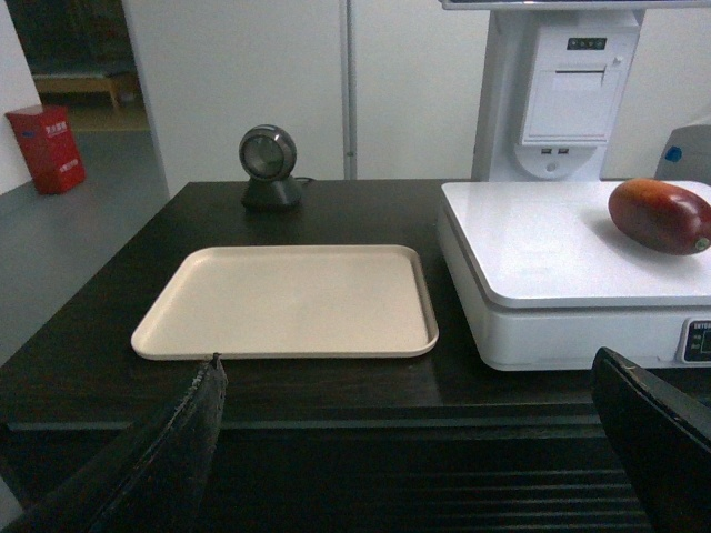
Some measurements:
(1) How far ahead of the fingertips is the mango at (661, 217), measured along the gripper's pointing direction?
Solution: 28.2 cm.
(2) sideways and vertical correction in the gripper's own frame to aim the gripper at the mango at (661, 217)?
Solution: Go 24.8 cm right and 8.3 cm down.
